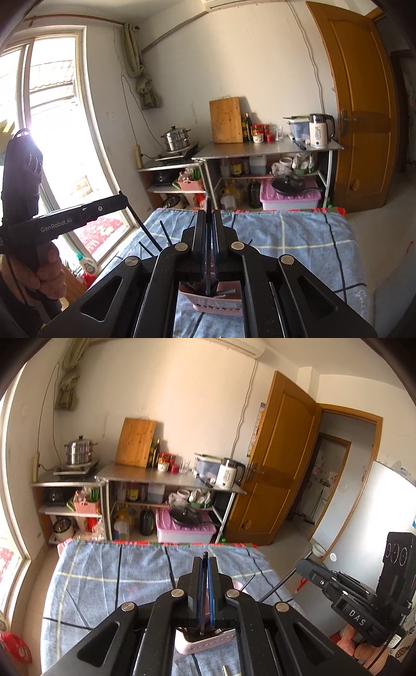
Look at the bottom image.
Estimate how far from the lens the table stand steel shelves near (169, 479) is. Report lengths in feet.
Answer: 4.0
depth check: the blue plaid cloth near (117, 579) vs the point at (215, 485), which is farther
Answer: point at (215, 485)
Which is closer to the camera if you compare the wooden door near (275, 460) and the point at (328, 538)?
Answer: wooden door near (275, 460)
Figure out whether the point at (74, 522) or the point at (131, 557) is nearer the camera.
Answer: point at (131, 557)
